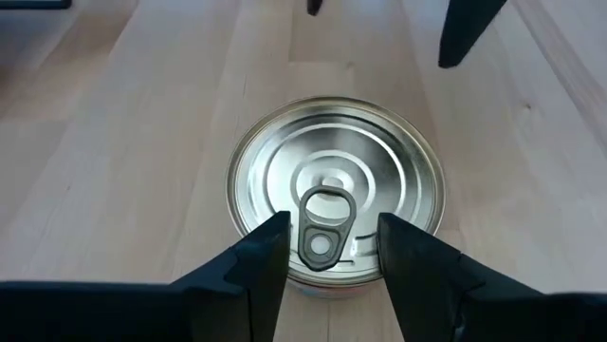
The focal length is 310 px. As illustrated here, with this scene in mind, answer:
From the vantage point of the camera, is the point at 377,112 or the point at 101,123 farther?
the point at 101,123

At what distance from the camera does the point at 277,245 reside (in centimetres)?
7.9

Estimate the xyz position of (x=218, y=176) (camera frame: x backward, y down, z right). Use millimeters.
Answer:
(-176, 1, -50)

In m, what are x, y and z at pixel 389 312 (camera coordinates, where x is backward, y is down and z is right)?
(-0.135, 0.060, 0.037)

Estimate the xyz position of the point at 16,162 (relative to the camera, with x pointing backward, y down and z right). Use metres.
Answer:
(-0.177, -0.007, -0.168)

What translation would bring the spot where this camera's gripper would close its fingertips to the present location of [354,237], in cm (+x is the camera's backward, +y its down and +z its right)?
(-1.6, 0.7, 1.0)

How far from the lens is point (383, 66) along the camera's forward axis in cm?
21.6

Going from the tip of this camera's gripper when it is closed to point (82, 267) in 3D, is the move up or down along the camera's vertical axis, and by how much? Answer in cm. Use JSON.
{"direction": "down", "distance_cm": 2.6}

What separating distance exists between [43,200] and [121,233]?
5.1cm

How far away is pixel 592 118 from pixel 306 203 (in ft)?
0.644

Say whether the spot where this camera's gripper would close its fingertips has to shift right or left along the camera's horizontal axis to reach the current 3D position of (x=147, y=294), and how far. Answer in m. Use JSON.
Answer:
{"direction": "left", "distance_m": 0.028}

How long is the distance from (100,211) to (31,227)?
0.032 meters

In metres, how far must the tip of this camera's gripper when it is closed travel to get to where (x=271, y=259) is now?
0.042

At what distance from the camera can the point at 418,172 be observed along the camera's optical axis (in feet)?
0.454

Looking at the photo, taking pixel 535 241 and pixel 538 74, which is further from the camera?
pixel 538 74

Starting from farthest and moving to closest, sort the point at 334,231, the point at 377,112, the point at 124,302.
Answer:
1. the point at 377,112
2. the point at 334,231
3. the point at 124,302

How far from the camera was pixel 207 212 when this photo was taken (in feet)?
0.539

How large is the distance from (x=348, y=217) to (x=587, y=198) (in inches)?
5.48

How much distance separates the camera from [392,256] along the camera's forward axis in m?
0.090

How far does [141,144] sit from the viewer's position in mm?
188

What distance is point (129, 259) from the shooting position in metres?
0.150

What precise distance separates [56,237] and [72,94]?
107 mm

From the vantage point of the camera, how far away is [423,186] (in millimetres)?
135

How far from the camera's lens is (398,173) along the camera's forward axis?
139 mm

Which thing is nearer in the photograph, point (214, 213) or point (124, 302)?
point (124, 302)

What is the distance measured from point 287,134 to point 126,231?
0.323 feet

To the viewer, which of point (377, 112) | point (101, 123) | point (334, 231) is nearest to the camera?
point (334, 231)
